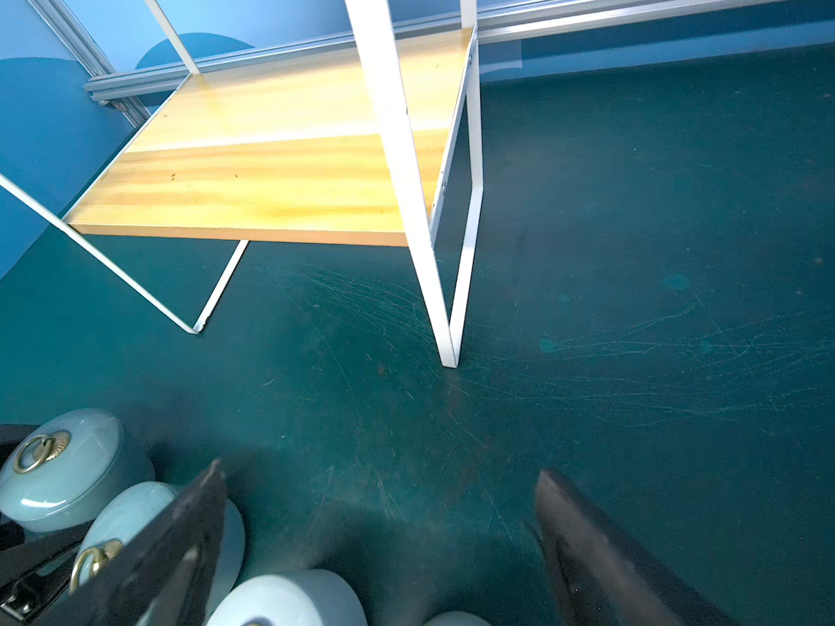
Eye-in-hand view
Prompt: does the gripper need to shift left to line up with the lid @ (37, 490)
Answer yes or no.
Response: yes

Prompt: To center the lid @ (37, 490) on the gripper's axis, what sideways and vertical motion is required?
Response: left: 0.231 m / down: 0.129 m

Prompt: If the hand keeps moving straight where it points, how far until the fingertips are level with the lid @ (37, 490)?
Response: 0.096 m

